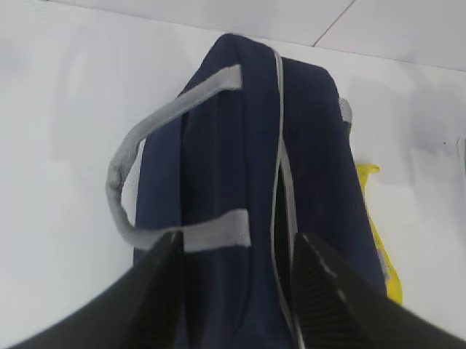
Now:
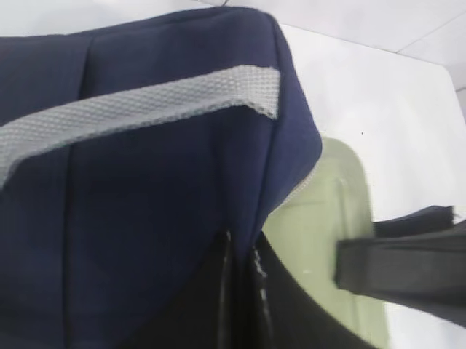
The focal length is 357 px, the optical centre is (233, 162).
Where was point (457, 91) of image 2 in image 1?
out of view
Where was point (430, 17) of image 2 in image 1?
out of view
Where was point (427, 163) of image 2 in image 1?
out of view
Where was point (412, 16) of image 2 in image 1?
out of view
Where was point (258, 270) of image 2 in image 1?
on the gripper
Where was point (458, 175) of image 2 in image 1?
out of view
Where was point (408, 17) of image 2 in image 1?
out of view
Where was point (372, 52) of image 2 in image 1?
[449, 71]
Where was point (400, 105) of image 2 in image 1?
out of view
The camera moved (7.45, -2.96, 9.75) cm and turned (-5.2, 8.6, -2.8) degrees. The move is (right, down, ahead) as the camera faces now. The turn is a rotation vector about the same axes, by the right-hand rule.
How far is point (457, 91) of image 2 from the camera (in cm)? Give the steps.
Match in image 1: out of view, so can't triangulate
Depth ≈ 86.0 cm
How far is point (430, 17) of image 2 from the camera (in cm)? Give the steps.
Match in image 1: out of view, so can't triangulate
Depth ≈ 58.1 cm
